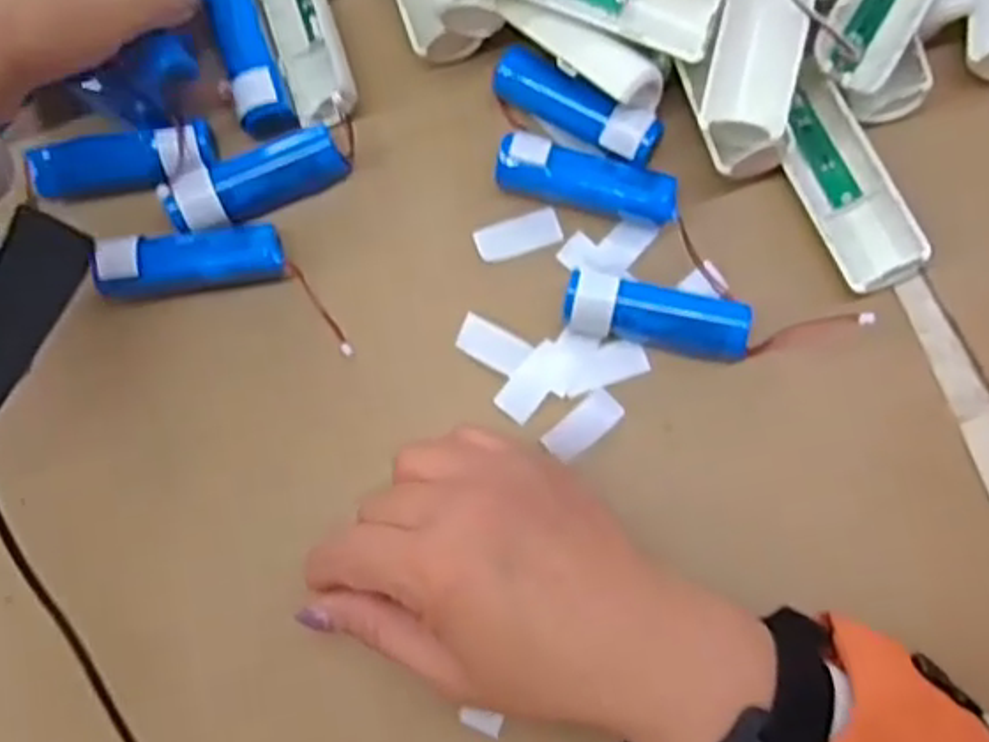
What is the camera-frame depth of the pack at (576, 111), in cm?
40.7
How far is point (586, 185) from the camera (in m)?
0.396
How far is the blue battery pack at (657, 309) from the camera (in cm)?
39.3
